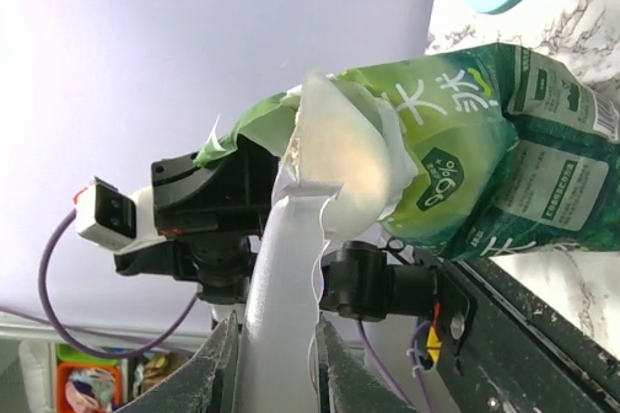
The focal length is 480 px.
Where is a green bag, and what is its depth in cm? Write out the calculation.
Position in the image: (528, 160)
Opposite edges: (495, 45), (507, 253)
Size in the image = sqrt((507 - 495)^2 + (253 - 45)^2) = 208 px
Actual size ≈ 13.3 cm
Depth = focal length * actual size / size in the image = 480 * 13.3 / 208 = 30.7 cm
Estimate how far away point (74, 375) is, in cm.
243.7
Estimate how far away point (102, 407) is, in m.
2.513
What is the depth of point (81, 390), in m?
2.472
